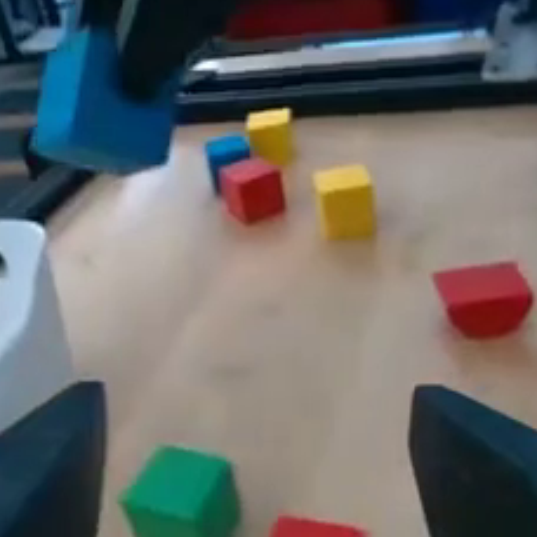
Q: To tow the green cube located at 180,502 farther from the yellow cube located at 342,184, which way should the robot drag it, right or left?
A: left
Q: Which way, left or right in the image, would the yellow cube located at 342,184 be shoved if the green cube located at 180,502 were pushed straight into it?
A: right
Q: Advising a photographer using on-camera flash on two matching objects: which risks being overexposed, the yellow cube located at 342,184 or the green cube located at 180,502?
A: the green cube
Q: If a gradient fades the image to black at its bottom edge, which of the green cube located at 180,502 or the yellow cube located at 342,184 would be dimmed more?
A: the green cube
